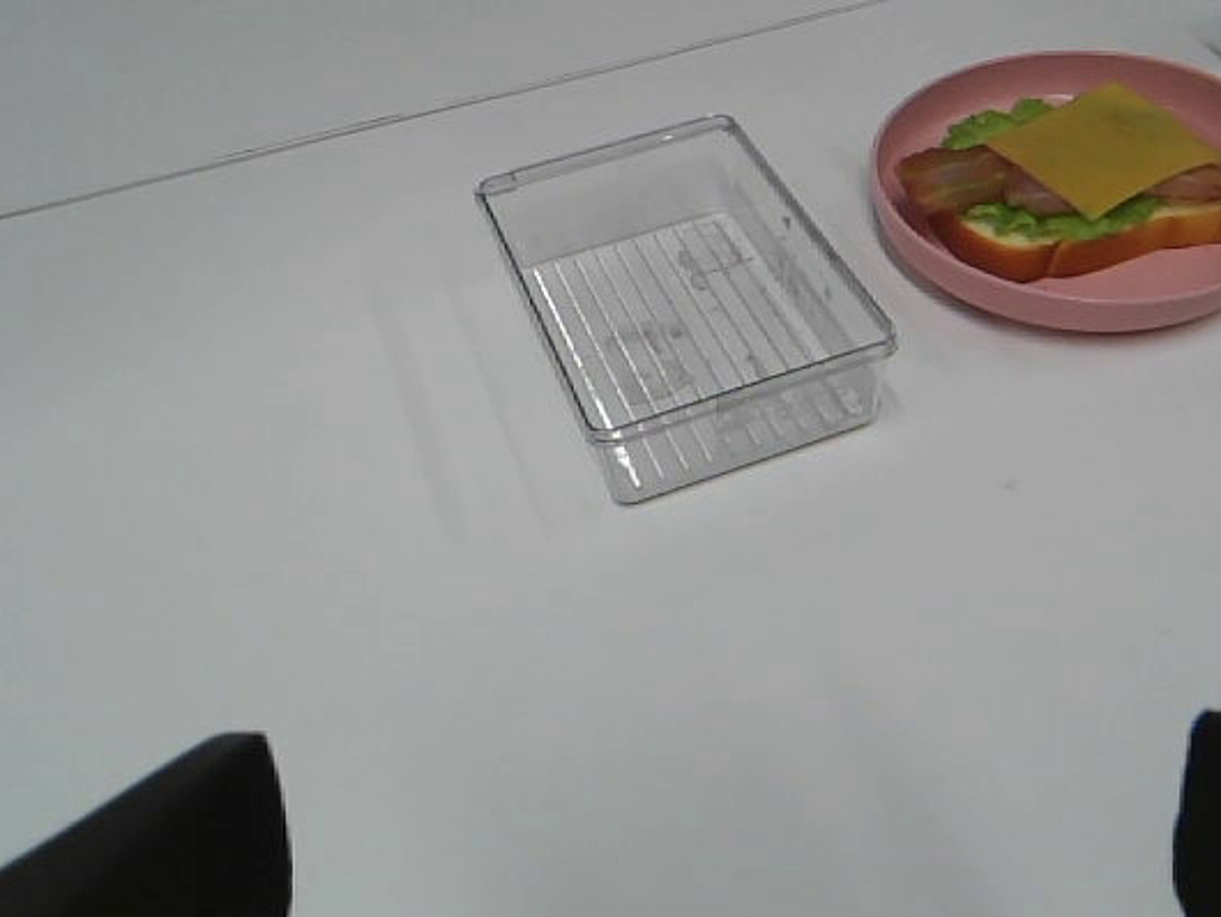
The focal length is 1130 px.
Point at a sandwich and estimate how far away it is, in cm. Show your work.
Location: (1040, 190)
Opposite edges: (923, 216), (1217, 150)
Apparent span = sqrt((1217 - 923)^2 + (216 - 150)^2) = 301 px
Physical span: about 14.5 cm
Depth = focal length * physical span / apparent span = 1130 * 14.5 / 301 = 54.4 cm
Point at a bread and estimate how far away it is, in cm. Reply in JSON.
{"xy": [1010, 254], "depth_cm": 53.4}
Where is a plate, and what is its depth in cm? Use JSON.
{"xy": [1173, 286], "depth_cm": 53.7}
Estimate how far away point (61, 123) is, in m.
0.695
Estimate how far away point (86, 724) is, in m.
0.418
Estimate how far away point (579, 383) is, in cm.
52.3
